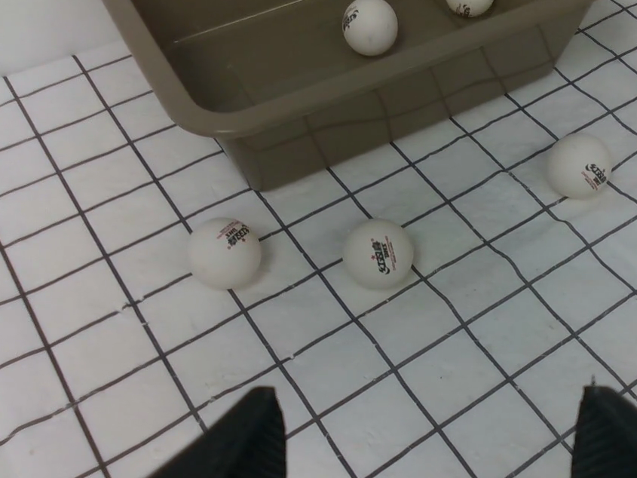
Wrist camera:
> Judging by the image, how wide do you think the ball @ (223, 243) is?
Approximately 3.9 cm
> In this picture, how far from the camera is the ball @ (223, 243)?
Approximately 36.6 cm
